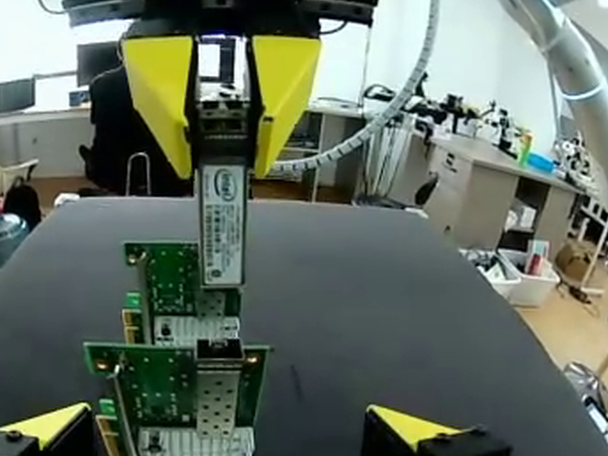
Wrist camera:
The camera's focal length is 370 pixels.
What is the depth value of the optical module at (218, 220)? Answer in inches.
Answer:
5.1
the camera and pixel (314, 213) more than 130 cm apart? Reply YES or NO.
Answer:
NO.
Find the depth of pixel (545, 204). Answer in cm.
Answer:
204.4
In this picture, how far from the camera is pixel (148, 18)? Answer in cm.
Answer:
14.2
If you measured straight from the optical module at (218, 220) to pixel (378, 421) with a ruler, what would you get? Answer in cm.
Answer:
8.4
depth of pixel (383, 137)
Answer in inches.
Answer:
101.5
